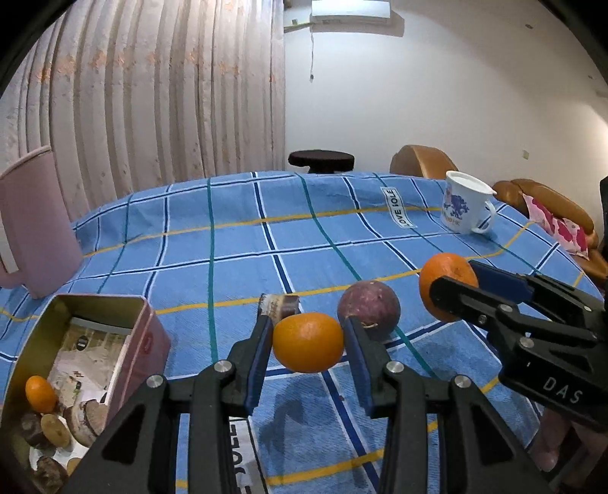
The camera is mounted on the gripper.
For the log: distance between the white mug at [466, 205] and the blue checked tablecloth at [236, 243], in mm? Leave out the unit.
377
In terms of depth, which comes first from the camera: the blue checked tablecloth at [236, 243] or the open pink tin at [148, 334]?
open pink tin
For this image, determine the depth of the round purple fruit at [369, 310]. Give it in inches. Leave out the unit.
6.2
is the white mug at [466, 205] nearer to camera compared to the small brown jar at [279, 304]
Nope
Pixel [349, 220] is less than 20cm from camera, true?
Nope
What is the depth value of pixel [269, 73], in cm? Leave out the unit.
166.1
